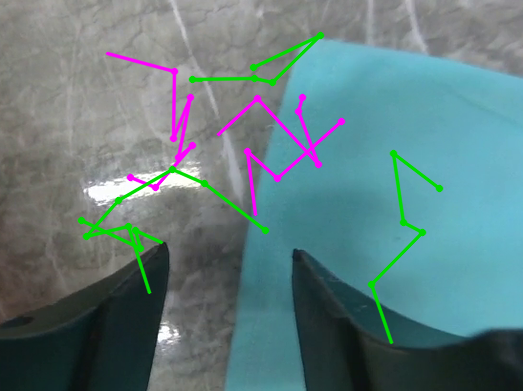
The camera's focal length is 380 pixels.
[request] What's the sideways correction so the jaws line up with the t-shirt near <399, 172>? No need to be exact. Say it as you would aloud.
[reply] Right: seven centimetres
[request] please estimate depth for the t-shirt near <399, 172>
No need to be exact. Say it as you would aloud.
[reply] Seventeen centimetres
